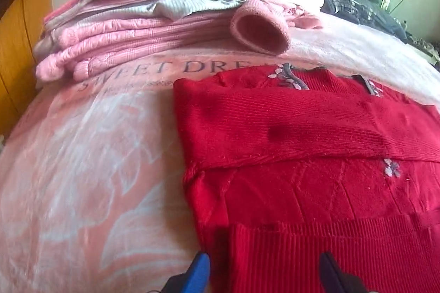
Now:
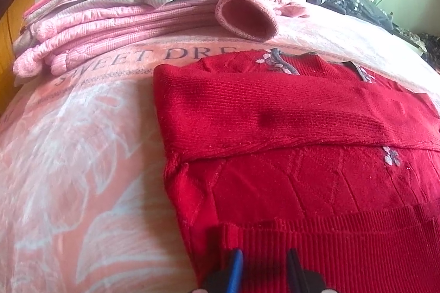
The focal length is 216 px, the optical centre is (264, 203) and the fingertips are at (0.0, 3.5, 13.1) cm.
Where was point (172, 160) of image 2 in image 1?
[191, 168]
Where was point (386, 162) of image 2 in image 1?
[386, 173]
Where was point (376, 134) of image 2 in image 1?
[378, 147]
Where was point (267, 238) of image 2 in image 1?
[270, 239]
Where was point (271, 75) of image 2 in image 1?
[282, 91]
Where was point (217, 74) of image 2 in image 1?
[232, 89]
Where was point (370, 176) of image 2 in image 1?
[369, 186]
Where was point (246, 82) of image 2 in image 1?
[258, 98]
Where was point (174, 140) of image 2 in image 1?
[193, 151]
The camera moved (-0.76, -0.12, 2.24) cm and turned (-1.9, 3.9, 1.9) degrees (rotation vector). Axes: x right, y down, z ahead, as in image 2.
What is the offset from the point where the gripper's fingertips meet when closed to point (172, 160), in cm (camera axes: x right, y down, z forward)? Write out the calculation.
Match in image 1: (191, 168)
Lens distortion: small
Corrected for the turn = (191, 168) rotated by (1.9, -3.9, -1.9) degrees = (172, 162)
Parallax in y = 162 − 160 = 2 px, too small to triangulate
Depth ≈ 14.2 cm
Right of the camera ≈ -6.5 cm
Down from the camera ≈ -3.1 cm
Offset = (right, down, depth) − fingertips = (-6.5, -3.1, 14.2) − (0.0, 3.5, 13.1) = (-6.5, -6.6, 1.1) cm
Would closing now pinch that exact spot? no
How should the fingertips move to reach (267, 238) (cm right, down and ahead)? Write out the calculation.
Match in image 1: (270, 239)
Lens distortion: small
Corrected for the turn = (270, 239) rotated by (1.9, -3.9, -1.9) degrees = (256, 232)
Parallax in x = 256 − 267 = -11 px
Pixels from centre = 256 − 264 = -8 px
Depth = (focal length × move right − pixels from centre × move ahead) ÷ parallax = (216 × (-0.76) − (-8) × 2.24) ÷ (-11) = (-164.16 − (-17.92)) ÷ (-11) = -146.24 ÷ (-11) = 13.3 cm
Right of the camera = (x − centre x) × depth ÷ focal length = (267 − 264) × 13.3 ÷ 216 = 0.2 cm
Down from the camera = (y − centre y) × depth ÷ focal length = (238 − 203) × 13.3 ÷ 216 = 2.2 cm
Offset = (right, down, depth) − fingertips = (0.2, 2.2, 13.3) − (0.0, 3.5, 13.1) = (0.2, -1.3, 0.2) cm
Would closing now pinch that exact spot? maybe
